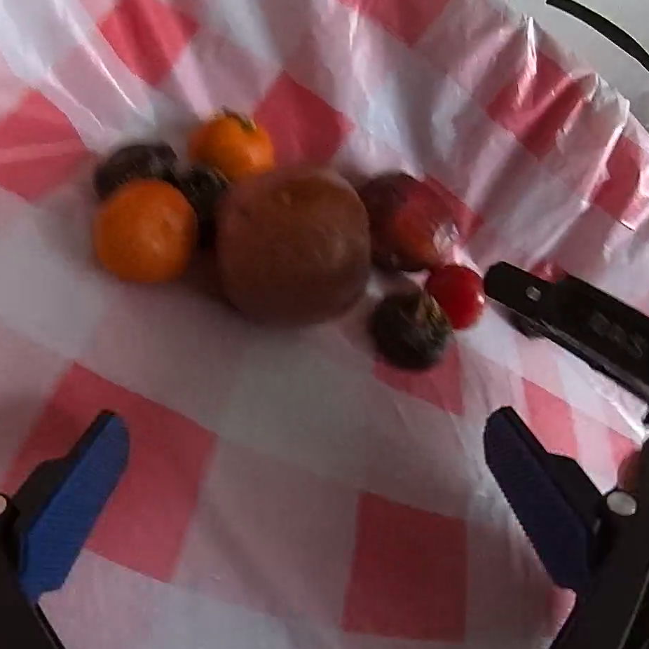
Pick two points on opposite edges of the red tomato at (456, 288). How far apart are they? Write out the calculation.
True span ≈ 3.7 cm
Edge pixels: (439, 265), (479, 318)
Span in pixels = √((479 - 439)² + (318 - 265)²) = 66 px
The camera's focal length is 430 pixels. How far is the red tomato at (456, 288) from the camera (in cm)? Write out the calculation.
Depth = focal length × true span / span in pixels = 430 × 3.7 / 66 = 24.1 cm
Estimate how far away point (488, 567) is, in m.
0.15
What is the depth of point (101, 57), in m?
0.19
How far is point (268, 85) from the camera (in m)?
0.23
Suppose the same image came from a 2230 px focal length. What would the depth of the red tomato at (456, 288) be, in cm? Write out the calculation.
Depth = focal length × true span / span in pixels = 2230 × 3.7 / 66 = 125.0 cm
